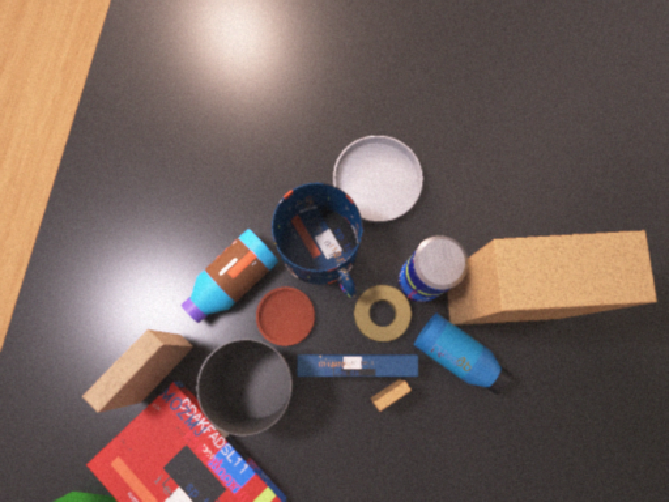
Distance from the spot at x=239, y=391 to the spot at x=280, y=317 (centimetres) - 9.6 centimetres
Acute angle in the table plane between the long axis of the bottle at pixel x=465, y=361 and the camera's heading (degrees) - 56 degrees
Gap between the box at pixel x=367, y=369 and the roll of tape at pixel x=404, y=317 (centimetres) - 1.6 centimetres
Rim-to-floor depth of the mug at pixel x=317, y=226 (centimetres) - 10.0 centimetres
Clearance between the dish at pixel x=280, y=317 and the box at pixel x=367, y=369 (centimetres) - 1.4 centimetres
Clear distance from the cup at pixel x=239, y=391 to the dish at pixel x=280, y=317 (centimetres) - 0.7 centimetres
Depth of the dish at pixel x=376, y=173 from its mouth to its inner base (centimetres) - 1.8 centimetres
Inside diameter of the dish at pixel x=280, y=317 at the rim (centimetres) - 6.2 centimetres
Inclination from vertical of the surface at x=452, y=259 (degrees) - 90 degrees
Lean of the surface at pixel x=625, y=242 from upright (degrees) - 90 degrees
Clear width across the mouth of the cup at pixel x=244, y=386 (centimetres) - 9.0 centimetres
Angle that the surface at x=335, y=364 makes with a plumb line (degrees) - 90 degrees
